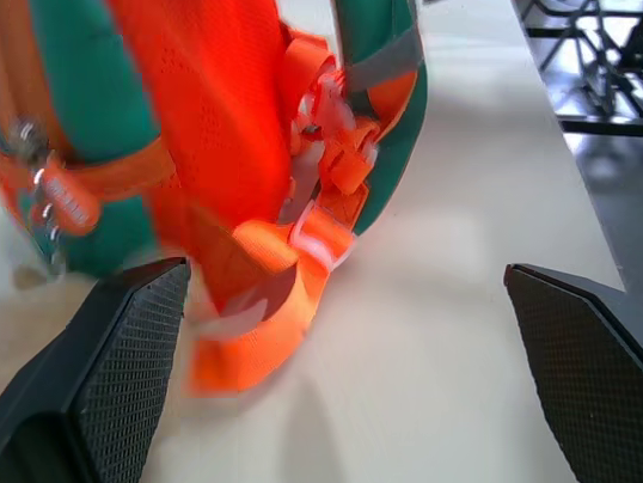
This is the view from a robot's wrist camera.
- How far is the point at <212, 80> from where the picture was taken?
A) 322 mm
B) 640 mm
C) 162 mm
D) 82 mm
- C
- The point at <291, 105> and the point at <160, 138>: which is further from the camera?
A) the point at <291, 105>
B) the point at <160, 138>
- A
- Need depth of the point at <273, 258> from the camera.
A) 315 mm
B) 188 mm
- B
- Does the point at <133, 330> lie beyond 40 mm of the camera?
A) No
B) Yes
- B
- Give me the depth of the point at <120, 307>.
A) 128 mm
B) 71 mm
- B
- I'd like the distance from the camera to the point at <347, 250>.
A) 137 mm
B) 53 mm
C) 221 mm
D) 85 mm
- C
